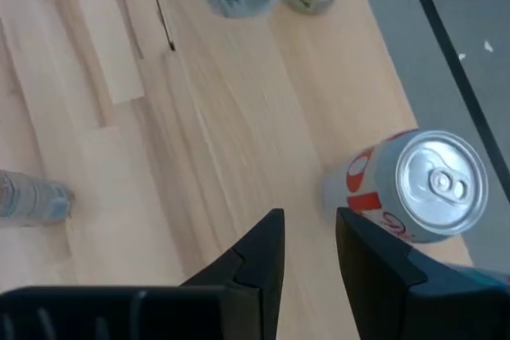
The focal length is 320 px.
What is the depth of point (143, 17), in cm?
42.9
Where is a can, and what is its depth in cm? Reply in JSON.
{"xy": [14, 197], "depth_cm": 27.3}
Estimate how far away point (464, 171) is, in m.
0.172
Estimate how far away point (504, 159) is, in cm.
149.0
